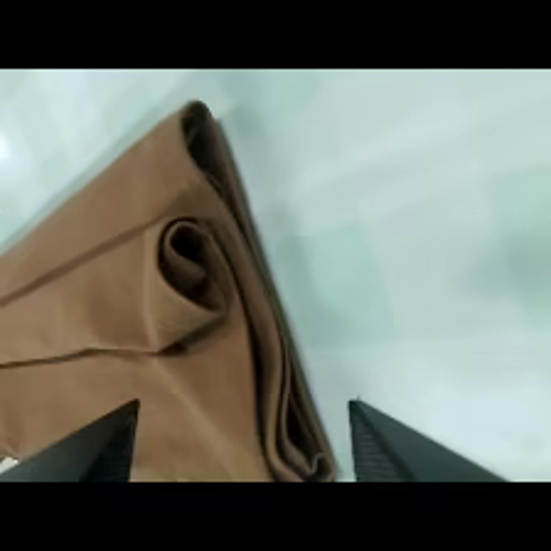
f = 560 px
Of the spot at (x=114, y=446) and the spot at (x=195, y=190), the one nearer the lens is the spot at (x=114, y=446).
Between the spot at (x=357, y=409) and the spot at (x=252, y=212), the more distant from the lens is the spot at (x=252, y=212).
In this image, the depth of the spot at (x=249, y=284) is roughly 216 mm.
